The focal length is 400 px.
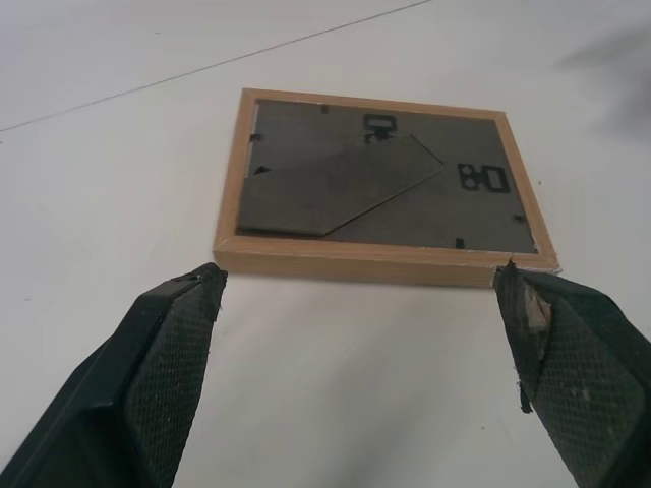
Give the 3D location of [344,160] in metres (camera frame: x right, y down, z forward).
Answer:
(0.009, -0.044, 0.205)

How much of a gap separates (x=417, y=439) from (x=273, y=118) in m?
0.169

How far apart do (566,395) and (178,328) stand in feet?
0.237

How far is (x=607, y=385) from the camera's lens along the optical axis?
0.062 meters

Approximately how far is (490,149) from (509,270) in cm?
15.5

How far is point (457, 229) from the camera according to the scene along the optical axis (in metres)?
0.191

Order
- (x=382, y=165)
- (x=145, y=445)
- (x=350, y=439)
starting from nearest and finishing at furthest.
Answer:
(x=145, y=445) < (x=350, y=439) < (x=382, y=165)

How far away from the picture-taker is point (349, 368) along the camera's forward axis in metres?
0.163

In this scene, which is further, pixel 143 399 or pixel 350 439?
pixel 350 439

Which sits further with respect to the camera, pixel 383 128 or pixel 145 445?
pixel 383 128

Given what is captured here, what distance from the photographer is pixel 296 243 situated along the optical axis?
0.574 ft

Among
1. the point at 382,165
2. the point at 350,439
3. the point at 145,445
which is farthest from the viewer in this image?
the point at 382,165

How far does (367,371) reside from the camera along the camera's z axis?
16.4 centimetres

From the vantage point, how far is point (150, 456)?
0.063 m

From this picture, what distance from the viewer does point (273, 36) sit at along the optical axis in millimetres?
283

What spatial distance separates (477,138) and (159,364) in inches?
8.47

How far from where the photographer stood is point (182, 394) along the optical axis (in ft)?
0.250

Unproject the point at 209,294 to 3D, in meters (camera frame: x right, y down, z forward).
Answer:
(-0.028, 0.012, 0.095)

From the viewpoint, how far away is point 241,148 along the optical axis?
20.1cm

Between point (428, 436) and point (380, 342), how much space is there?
40mm

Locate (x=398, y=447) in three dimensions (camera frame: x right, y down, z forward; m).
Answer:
(0.027, 0.076, 0.150)

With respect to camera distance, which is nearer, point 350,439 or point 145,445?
point 145,445
